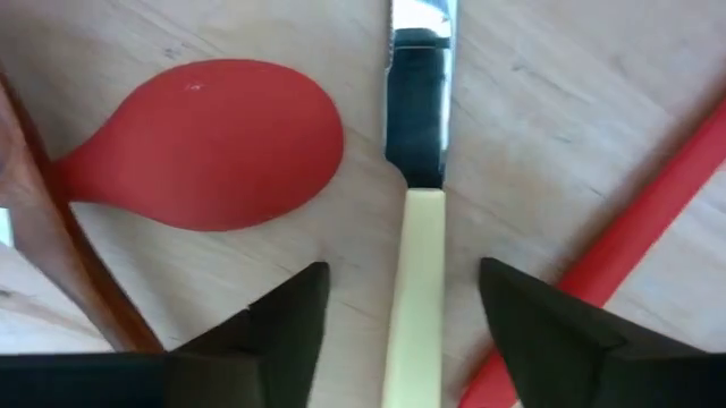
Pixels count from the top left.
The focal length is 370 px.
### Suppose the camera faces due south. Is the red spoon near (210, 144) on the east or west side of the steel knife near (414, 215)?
east

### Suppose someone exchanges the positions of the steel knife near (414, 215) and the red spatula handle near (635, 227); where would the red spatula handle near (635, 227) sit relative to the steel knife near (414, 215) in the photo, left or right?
left

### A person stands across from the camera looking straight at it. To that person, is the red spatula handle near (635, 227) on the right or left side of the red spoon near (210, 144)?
left

